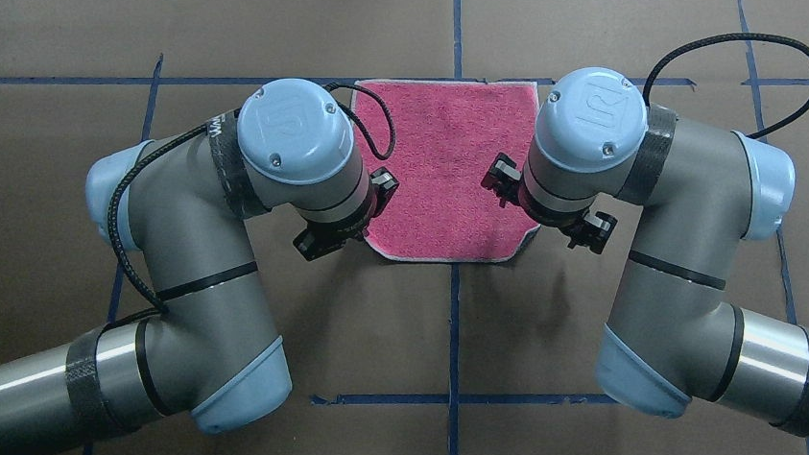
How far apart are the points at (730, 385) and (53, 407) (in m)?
0.475
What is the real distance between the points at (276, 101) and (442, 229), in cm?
37.5
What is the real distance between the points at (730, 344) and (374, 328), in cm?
43.0
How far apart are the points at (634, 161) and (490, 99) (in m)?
0.411
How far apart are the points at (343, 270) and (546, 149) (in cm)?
39.0
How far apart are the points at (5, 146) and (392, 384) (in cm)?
58.3
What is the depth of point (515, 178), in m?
0.698
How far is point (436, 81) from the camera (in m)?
0.893
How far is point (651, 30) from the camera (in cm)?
93.0
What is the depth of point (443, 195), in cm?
83.5
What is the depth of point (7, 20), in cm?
92.7
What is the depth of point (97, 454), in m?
0.733
